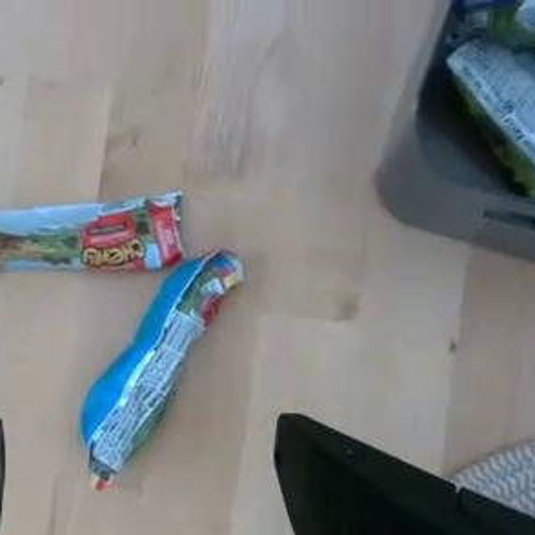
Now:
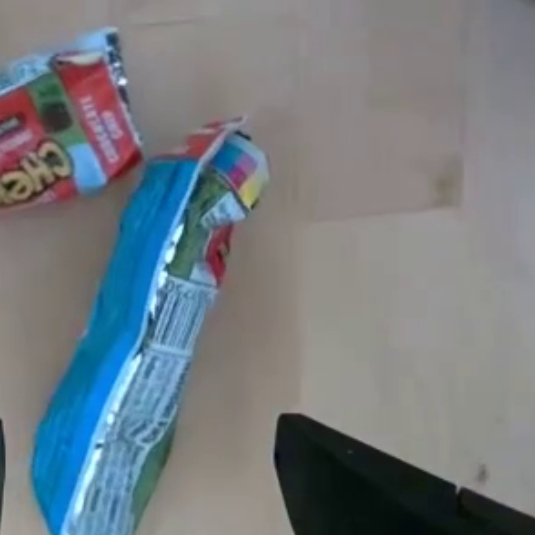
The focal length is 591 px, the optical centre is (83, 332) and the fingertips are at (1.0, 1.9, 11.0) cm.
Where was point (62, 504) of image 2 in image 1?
[95, 426]
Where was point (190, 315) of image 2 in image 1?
[185, 334]
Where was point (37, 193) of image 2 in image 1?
[124, 262]
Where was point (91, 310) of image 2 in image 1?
[137, 325]
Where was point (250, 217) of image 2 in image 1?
[229, 295]
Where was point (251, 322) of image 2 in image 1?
[225, 358]
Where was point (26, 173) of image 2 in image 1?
[121, 250]
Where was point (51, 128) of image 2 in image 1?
[139, 232]
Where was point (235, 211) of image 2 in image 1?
[219, 289]
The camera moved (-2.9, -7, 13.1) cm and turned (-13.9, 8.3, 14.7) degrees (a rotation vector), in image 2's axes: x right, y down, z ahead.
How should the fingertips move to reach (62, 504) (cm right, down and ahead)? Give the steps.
Same point in image 1: (95, 426)
Lens distortion: small
With the camera's turn undone = (95, 426) rotated by (13.9, -8.3, -14.7) degrees = (15, 288)
Parallax in y = 288 - 504 = -216 px
Pixels from centre = 288 - 332 = -44 px
Depth = (focal length · move down - pixels from centre · move ahead) / parallax = (591 · (-7) - (-44) · 13.1) / (-216) = (-4137 - (-576.4)) / (-216) = -3560.6 / (-216) = 16.5 cm
Right of the camera = (x - centre x) · depth / focal length = (62 - 83) · 16.5 / 591 = -0.6 cm
Down from the camera = (y - centre y) · depth / focal length = (504 - 332) · 16.5 / 591 = 4.8 cm
From the fingertips = (right, down, depth) - fingertips = (-0.6, 4.8, 16.5) - (1.0, 1.9, 11.0) = (-1.6, 2.9, 5.5) cm
Between the fingers? no
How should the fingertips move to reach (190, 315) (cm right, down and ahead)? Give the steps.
Same point in image 1: (185, 334)
Lens distortion: small
With the camera's turn undone = (185, 334) rotated by (13.9, -8.3, -14.7) degrees = (79, 174)
Parallax in y = 174 - 315 = -141 px
Pixels from centre = 174 - 332 = -158 px
Depth = (focal length · move down - pixels from centre · move ahead) / parallax = (591 · (-7) - (-158) · 13.1) / (-141) = (-4137 - (-2069.8)) / (-141) = -2067.2 / (-141) = 14.7 cm
Right of the camera = (x - centre x) · depth / focal length = (190 - 83) · 14.7 / 591 = 2.7 cm
Down from the camera = (y - centre y) · depth / focal length = (315 - 332) · 14.7 / 591 = -0.4 cm
From the fingertips = (right, down, depth) - fingertips = (2.7, -0.4, 14.7) - (1.0, 1.9, 11.0) = (1.7, -2.3, 3.7) cm
Between the fingers? no
